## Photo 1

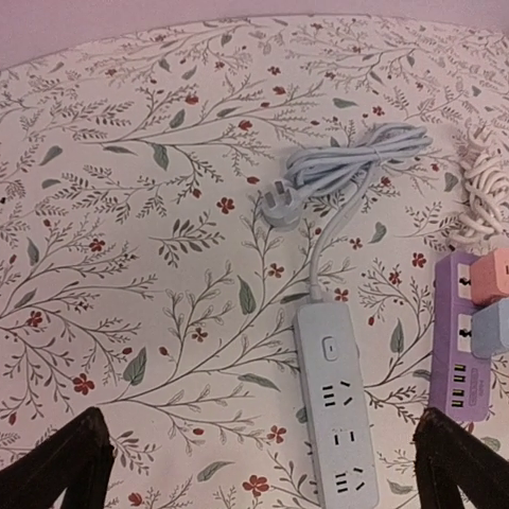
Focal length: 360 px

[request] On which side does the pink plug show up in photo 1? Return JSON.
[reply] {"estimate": "right"}
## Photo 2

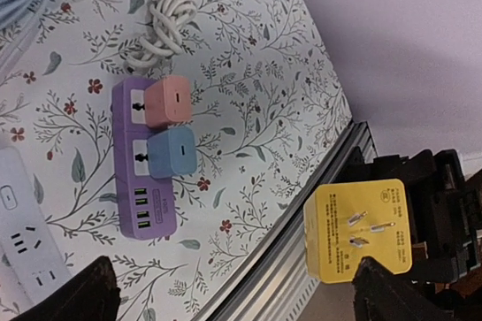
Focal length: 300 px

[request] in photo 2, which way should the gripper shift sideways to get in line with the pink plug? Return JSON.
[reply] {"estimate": "left"}
